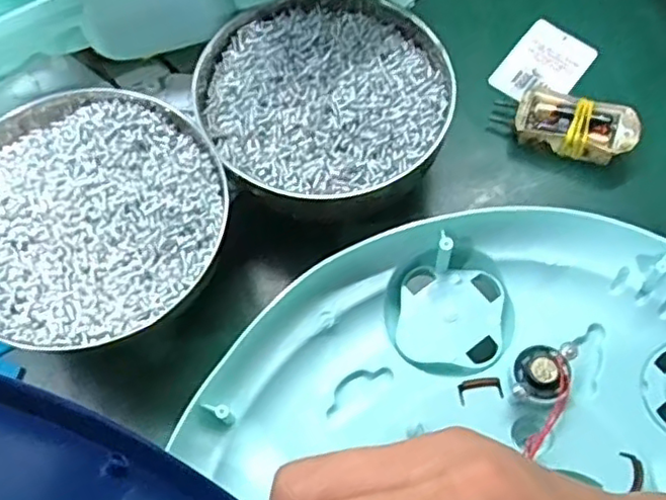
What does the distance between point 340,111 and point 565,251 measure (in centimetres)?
15.0

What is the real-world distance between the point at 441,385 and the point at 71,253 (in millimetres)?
206

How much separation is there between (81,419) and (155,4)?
24.2cm

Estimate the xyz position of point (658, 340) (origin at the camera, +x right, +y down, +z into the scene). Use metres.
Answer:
(0.176, 0.049, 0.343)

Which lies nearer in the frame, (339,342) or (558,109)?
(339,342)

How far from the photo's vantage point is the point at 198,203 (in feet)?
1.193

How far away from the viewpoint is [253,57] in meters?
0.400

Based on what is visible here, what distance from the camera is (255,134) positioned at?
1.259ft

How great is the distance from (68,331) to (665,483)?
12.03 inches

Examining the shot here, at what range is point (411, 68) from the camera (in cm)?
39.3

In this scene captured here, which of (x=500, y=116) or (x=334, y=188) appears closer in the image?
(x=334, y=188)

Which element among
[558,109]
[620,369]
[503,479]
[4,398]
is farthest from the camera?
[558,109]

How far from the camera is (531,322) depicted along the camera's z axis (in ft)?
1.170

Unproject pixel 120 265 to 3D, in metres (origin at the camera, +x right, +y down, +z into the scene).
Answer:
(-0.110, 0.009, 0.351)

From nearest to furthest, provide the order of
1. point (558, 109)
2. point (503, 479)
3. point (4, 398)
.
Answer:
point (503, 479) → point (4, 398) → point (558, 109)

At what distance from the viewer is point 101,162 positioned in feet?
1.211

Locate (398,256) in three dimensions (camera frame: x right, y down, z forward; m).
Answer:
(0.036, 0.004, 0.354)

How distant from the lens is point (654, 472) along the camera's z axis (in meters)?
0.309

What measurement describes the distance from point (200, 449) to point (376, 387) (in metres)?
0.095

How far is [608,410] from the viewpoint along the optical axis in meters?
0.328

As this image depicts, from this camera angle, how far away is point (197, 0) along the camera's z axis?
397 mm

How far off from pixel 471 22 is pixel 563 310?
236 mm

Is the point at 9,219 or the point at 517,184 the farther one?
the point at 517,184
